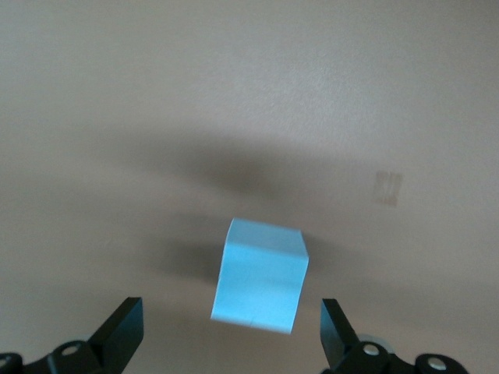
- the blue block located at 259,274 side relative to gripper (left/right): Right.
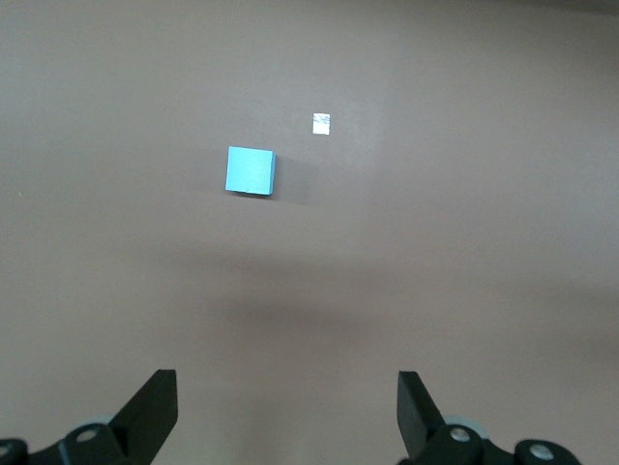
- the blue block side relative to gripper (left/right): Left.
